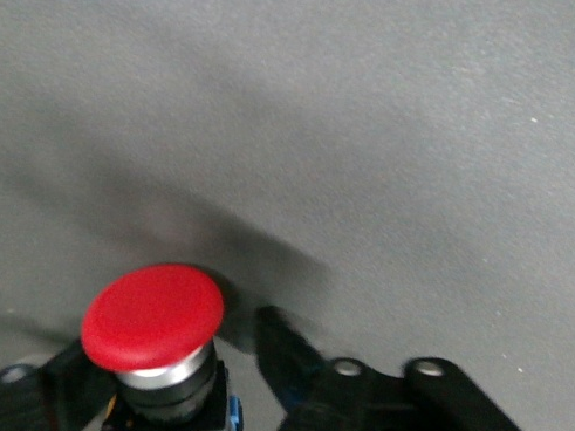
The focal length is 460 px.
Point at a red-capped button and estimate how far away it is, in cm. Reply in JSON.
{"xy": [161, 310], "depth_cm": 12.0}
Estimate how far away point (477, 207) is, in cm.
13.7
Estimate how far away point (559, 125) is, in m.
0.129
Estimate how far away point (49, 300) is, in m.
0.146
